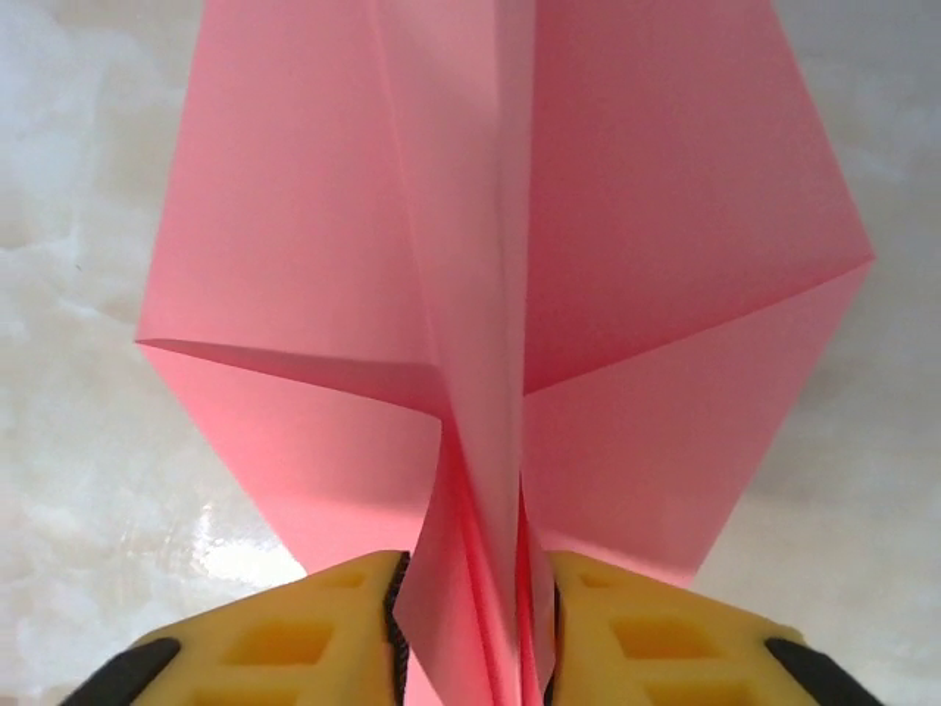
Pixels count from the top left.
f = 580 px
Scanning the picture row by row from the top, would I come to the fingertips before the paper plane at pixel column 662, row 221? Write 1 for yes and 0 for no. 0
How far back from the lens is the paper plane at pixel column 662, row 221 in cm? 10.2 centimetres
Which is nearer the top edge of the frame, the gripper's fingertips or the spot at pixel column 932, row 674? the gripper's fingertips
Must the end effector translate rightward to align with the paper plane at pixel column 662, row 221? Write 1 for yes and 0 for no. 1
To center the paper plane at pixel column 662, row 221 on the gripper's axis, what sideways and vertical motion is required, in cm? right 3.3 centimetres; up 5.0 centimetres
